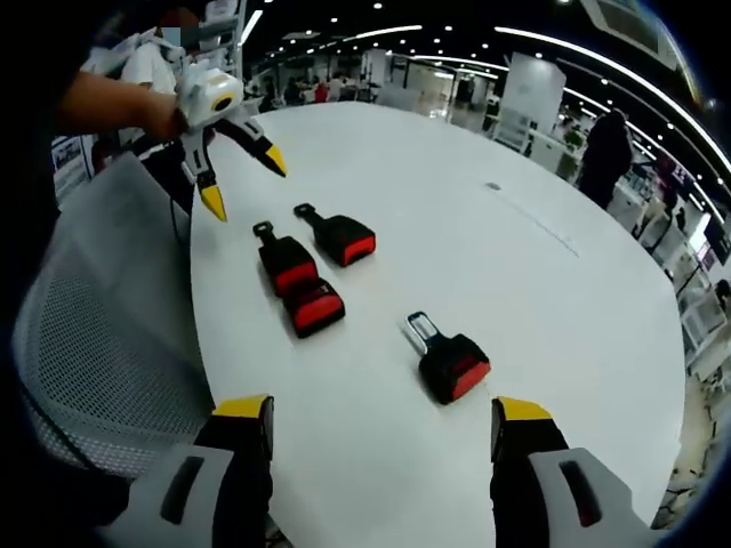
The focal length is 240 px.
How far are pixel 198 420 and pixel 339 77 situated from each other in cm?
524.7

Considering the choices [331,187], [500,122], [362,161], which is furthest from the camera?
[500,122]

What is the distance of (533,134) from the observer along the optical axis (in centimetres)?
217.1

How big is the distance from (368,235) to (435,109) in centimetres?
488.8

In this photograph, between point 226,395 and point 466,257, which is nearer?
point 226,395

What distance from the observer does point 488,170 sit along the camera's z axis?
57.2 centimetres

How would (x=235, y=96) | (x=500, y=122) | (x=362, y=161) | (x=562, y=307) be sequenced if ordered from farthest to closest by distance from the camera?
1. (x=500, y=122)
2. (x=362, y=161)
3. (x=562, y=307)
4. (x=235, y=96)

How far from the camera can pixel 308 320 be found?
8.08 inches

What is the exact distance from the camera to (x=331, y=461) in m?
0.148

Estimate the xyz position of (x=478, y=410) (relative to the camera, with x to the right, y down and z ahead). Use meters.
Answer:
(0.093, 0.114, 0.179)

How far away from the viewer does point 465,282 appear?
279mm

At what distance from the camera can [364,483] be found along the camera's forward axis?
137mm

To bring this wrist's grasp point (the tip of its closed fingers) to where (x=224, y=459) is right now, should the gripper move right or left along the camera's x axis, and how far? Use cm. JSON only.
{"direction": "left", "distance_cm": 5.1}

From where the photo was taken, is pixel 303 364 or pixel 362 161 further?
pixel 362 161

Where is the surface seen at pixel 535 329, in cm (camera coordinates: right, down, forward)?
(19.3, 5.6, 23.8)

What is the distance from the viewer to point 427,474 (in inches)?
5.63

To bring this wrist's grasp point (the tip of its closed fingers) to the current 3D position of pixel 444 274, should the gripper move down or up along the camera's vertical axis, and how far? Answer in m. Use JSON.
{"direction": "up", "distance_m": 0.071}

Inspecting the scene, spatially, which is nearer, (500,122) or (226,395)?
(226,395)

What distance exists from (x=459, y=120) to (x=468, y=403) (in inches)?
195.82

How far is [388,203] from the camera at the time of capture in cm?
38.8

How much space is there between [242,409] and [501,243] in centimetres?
38.3

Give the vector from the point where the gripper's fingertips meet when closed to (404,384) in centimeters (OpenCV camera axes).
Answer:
(2.4, 2.7, 7.1)

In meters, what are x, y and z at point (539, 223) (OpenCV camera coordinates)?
(0.348, -0.124, 0.409)

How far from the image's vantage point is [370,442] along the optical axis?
0.161m

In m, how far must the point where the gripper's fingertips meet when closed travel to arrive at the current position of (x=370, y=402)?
0.070

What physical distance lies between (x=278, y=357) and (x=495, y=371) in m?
0.207

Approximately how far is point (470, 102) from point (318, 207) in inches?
191.38
